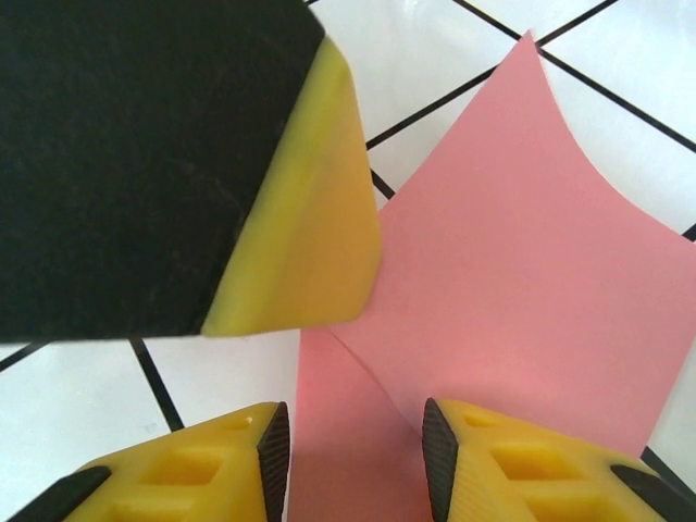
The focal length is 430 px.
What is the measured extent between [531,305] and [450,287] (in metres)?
0.025

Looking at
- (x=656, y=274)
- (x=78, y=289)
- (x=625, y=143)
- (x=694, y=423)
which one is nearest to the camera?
(x=78, y=289)

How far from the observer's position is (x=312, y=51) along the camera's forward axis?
48mm

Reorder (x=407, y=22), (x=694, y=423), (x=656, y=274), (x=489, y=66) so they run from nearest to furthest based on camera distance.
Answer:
(x=694, y=423)
(x=656, y=274)
(x=489, y=66)
(x=407, y=22)

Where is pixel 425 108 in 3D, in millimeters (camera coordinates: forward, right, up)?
(178, 32, 65)

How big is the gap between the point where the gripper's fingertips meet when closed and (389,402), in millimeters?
32

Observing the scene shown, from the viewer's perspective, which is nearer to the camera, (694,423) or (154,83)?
(154,83)

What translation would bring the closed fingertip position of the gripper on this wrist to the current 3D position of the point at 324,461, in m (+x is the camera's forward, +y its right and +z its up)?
(0.024, -0.008, -0.019)

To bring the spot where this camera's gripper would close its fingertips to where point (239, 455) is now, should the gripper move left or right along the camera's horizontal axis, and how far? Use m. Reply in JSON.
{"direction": "left", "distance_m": 0.019}

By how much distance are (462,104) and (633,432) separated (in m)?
0.131

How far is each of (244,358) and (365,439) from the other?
0.045 meters

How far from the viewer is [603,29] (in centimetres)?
19.2

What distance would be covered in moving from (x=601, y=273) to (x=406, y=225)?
0.065 meters

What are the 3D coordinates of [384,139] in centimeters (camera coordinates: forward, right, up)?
(17.2, 1.5, 5.0)

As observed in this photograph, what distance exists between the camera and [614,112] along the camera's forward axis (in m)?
0.168

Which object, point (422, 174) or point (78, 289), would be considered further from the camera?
point (422, 174)

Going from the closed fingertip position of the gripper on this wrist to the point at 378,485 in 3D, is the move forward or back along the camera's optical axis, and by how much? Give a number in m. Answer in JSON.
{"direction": "forward", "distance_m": 0.020}

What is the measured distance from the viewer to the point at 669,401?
0.383ft

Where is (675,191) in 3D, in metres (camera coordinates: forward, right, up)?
(0.148, 0.114, 0.026)

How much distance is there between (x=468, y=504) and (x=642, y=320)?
0.097 meters

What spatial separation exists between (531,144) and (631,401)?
9.7 centimetres

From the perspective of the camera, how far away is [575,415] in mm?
117

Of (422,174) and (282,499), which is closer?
(282,499)

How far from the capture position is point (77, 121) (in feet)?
0.114

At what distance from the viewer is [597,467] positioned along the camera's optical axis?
61 mm

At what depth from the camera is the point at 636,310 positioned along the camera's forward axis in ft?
0.425

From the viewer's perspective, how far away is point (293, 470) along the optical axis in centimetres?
11.7
